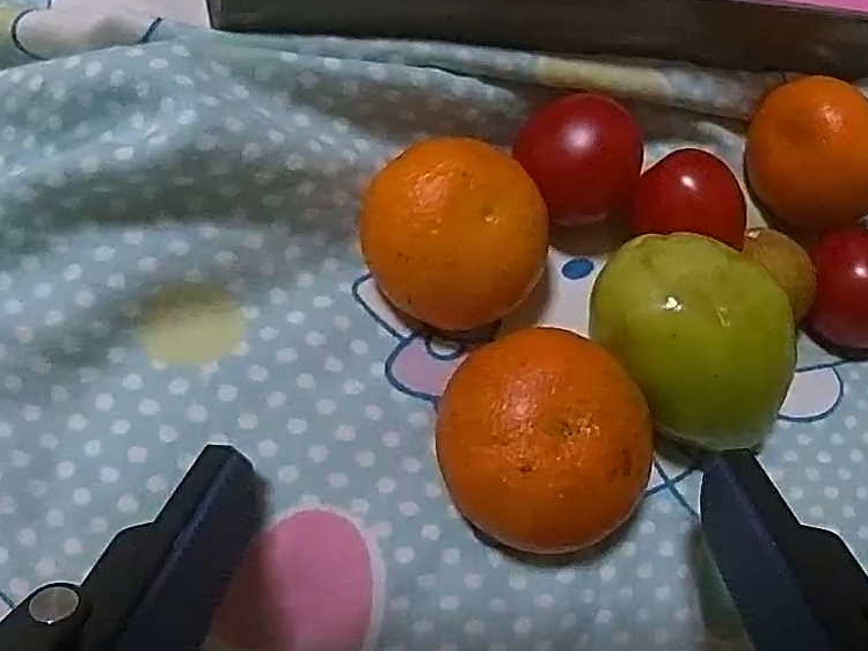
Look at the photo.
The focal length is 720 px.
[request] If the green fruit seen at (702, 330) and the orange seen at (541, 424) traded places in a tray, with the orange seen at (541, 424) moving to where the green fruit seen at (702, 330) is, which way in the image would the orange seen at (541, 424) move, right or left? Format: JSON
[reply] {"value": "right"}
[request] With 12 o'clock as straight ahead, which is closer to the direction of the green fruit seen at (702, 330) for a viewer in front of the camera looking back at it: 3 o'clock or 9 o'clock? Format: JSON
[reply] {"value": "9 o'clock"}
